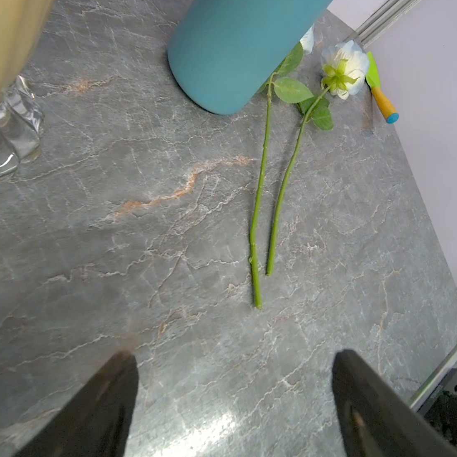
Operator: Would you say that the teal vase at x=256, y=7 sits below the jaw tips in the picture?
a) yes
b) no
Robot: b
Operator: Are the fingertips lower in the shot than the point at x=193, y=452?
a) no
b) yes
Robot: a
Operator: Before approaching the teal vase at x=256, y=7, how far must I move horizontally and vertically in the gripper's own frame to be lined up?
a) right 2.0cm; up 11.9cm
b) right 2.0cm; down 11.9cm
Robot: a
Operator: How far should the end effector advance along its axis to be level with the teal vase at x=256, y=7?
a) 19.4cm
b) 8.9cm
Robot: a
